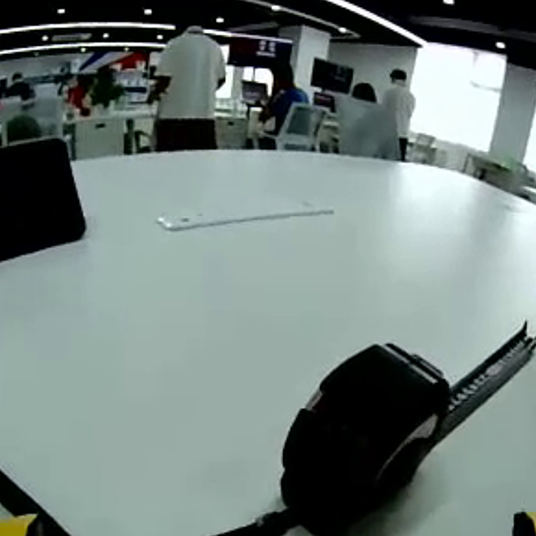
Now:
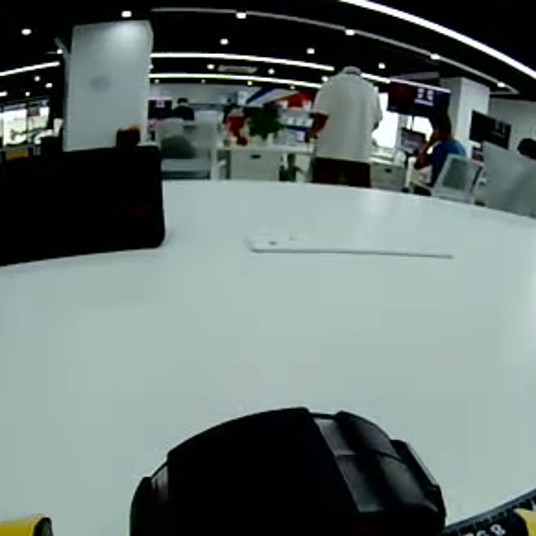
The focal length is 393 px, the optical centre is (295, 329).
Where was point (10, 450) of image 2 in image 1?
[85, 454]
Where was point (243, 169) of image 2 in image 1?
[89, 140]
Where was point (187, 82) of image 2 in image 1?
[21, 56]
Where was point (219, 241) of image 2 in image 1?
[135, 224]
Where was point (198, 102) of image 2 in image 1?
[31, 76]
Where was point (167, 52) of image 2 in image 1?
[3, 29]
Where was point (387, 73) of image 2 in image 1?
[224, 26]
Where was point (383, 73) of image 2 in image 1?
[221, 26]
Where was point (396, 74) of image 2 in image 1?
[234, 27]
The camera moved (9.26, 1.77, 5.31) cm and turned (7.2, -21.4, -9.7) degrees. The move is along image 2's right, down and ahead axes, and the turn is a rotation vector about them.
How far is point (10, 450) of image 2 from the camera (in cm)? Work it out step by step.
In image 1: (85, 454)
Lens distortion: too large to triangulate
Estimated depth: about 15.5 cm
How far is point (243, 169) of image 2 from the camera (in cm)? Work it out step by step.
In image 1: (89, 140)
Lens distortion: too large to triangulate
Estimated depth: about 335.9 cm
